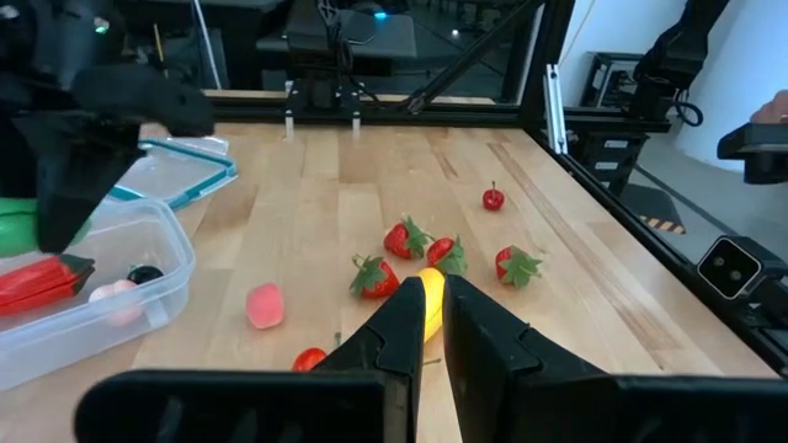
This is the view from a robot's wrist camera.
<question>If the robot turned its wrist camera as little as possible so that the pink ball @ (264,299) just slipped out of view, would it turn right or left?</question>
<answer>Right</answer>
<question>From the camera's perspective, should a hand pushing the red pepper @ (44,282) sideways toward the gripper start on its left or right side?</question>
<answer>Left</answer>
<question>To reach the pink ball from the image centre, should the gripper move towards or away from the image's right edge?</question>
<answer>Away from</answer>
